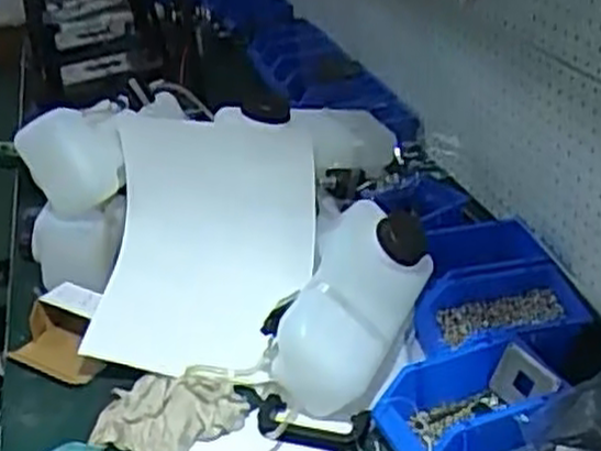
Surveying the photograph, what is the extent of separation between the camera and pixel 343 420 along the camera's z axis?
37.74 inches

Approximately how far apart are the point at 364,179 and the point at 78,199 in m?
0.395

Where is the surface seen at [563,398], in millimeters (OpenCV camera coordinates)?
(271, 179, 883)

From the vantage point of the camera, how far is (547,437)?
0.882 m

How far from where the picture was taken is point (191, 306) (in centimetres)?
125.8

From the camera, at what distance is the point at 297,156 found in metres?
1.144

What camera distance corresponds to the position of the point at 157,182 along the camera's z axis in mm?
1188

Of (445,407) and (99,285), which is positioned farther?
(99,285)

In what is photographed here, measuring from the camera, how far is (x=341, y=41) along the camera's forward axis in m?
1.739

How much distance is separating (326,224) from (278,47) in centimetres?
84.8

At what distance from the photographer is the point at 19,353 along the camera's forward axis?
111.3 cm

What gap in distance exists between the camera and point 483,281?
43.28 inches

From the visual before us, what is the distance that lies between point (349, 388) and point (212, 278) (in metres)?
0.360

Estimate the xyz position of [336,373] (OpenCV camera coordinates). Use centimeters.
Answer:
(4.0, 16.4, 94.6)

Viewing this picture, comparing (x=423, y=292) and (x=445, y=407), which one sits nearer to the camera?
(x=445, y=407)

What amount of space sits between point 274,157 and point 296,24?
2.959 feet

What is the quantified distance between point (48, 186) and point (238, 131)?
25.9 centimetres

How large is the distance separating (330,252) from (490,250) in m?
0.214

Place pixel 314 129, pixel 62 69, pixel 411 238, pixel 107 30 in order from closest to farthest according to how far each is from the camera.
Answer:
pixel 411 238 < pixel 314 129 < pixel 62 69 < pixel 107 30

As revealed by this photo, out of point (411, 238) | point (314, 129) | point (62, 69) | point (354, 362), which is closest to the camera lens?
point (354, 362)

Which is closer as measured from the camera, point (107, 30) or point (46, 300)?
point (46, 300)

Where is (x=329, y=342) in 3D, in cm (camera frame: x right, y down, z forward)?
(3.2, 12.9, 94.3)

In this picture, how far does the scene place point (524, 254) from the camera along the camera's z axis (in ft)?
3.652
